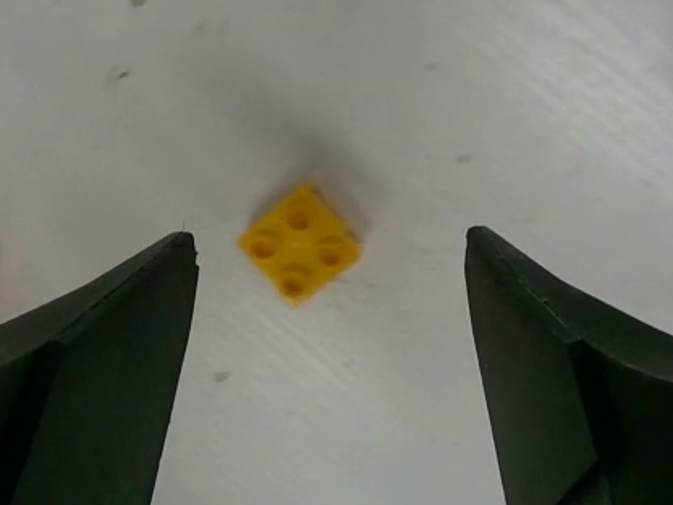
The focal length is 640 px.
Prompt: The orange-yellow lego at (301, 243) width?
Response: 3.2 centimeters

